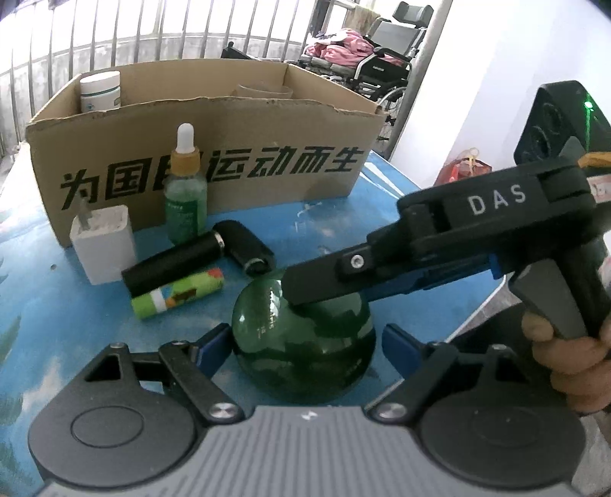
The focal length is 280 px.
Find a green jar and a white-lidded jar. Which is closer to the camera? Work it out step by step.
Green jar: at (304, 354), depth ≈ 11.9 cm
White-lidded jar: at (100, 90), depth ≈ 21.2 cm
Depths: 11.9 < 21.2
Closer to the camera: green jar
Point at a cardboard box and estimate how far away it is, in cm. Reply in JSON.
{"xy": [266, 152], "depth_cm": 22.4}
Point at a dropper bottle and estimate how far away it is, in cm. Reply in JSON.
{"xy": [185, 183], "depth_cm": 17.9}
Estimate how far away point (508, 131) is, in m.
1.12
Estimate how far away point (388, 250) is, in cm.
10.7
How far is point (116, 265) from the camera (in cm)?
16.9
